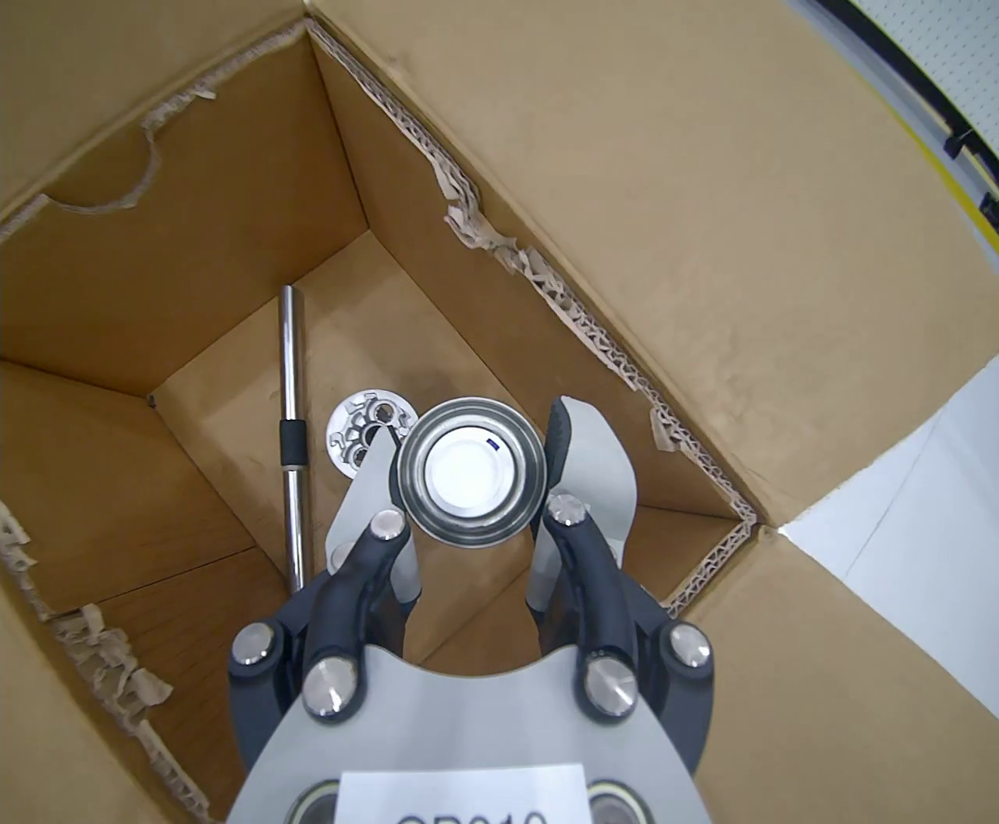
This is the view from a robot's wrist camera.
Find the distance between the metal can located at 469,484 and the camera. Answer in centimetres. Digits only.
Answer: 10.5
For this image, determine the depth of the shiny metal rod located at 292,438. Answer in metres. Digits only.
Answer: 0.264
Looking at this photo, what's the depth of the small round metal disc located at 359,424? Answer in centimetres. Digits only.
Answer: 23.4
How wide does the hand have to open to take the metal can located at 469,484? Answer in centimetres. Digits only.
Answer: 4.2
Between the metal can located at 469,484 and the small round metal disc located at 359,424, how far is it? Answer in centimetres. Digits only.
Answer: 14.8
